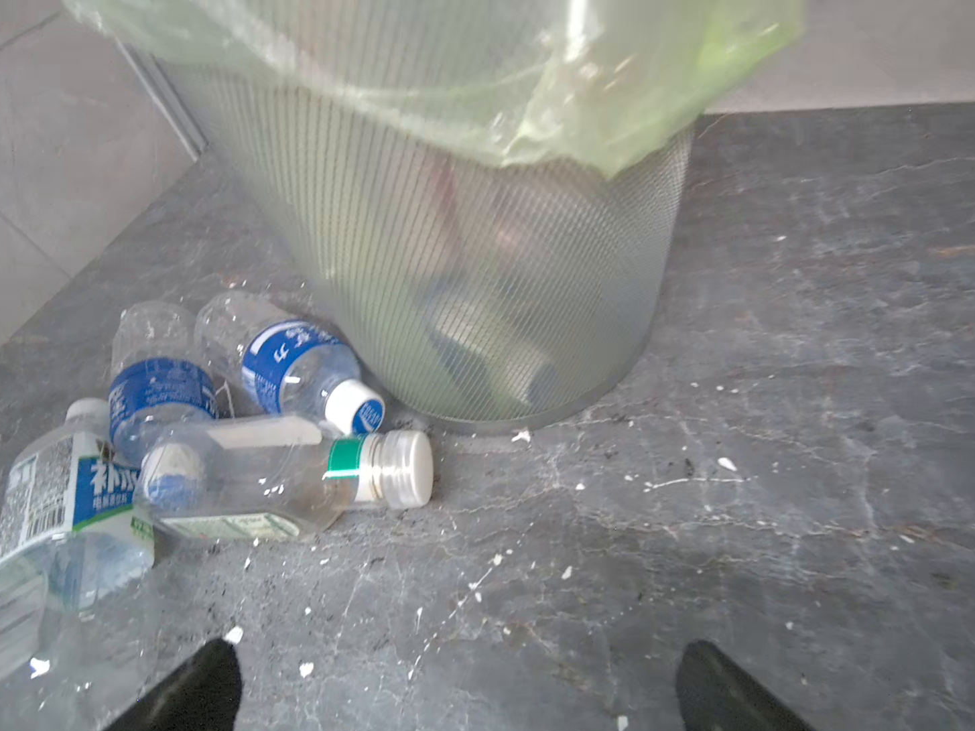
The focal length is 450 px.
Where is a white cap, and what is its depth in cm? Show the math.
Location: (352, 406)
Endpoints: (338, 431), (369, 388)
Size in the image = sqrt((369 - 338)^2 + (431 - 388)^2) = 53 px
Actual size: about 3.0 cm
Depth = focal length * actual size / size in the image = 450 * 3.0 / 53 = 25.5 cm
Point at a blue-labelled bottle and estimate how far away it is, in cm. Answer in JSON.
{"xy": [161, 389], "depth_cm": 29.6}
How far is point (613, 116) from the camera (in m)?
0.125
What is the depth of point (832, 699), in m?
0.180
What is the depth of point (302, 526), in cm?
25.0
